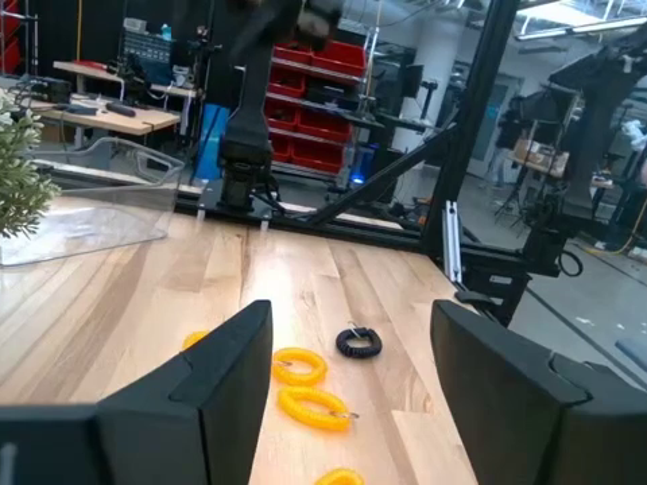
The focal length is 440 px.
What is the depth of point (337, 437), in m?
0.338
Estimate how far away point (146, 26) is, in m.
3.892
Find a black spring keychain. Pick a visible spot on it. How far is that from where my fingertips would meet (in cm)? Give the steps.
Where the fingertips would meet: pixel (355, 322), depth ≈ 11.0 cm
Black spring keychain: pixel (355, 334), depth ≈ 47.6 cm
Forward = object depth - fingertip depth = 47.6 - 11.0 = 36.6 cm
Right of the fingertips ≈ 3.4 cm
Down from the fingertips ≈ 7.8 cm
Total distance = sqrt(forward^2 + right^2 + down^2) = sqrt(36.6^2 + 3.4^2 + 7.8^2) = 37.6 cm
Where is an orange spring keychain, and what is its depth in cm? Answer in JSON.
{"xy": [289, 354], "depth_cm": 42.2}
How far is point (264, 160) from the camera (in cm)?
72.5
